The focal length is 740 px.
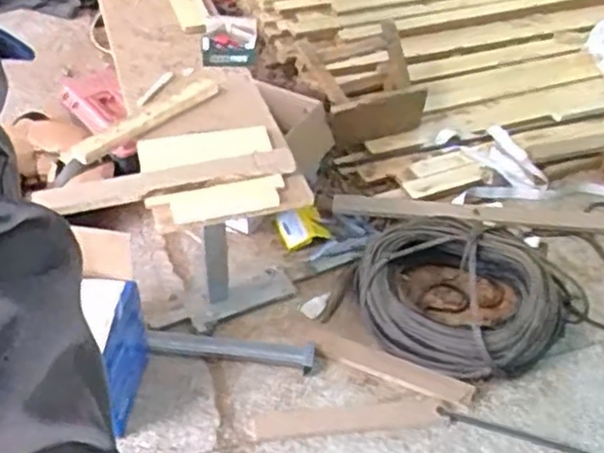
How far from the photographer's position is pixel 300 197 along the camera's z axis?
137.4 centimetres

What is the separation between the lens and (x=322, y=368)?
1.653m

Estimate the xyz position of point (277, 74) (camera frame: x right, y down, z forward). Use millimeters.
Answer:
(-84, -533, 2603)

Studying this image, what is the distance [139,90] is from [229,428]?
0.737m

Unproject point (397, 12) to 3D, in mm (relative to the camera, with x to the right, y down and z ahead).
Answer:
(342, -765, 2674)

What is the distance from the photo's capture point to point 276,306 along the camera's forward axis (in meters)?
1.769

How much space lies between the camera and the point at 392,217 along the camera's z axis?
1.957 metres

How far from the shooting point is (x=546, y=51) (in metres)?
2.486

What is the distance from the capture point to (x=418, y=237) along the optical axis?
1.784 m

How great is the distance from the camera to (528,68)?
2.436 metres

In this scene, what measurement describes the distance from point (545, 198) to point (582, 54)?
2.107 feet

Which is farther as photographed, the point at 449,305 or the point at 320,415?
the point at 449,305

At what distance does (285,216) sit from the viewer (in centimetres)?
194.4

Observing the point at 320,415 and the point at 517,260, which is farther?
the point at 517,260

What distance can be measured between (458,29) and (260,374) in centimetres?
152.4

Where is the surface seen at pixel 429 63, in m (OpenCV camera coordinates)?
(0.419, -0.534, 2.455)

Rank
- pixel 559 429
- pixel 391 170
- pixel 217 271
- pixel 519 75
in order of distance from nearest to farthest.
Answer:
pixel 559 429, pixel 217 271, pixel 391 170, pixel 519 75

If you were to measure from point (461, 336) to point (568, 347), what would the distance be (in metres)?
0.303

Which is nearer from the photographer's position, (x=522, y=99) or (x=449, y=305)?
(x=449, y=305)

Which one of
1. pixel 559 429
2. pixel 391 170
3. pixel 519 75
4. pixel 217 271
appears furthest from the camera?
pixel 519 75

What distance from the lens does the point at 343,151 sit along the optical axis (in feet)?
7.337

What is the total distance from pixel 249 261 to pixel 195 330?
0.254 m

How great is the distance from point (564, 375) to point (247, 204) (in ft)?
2.663
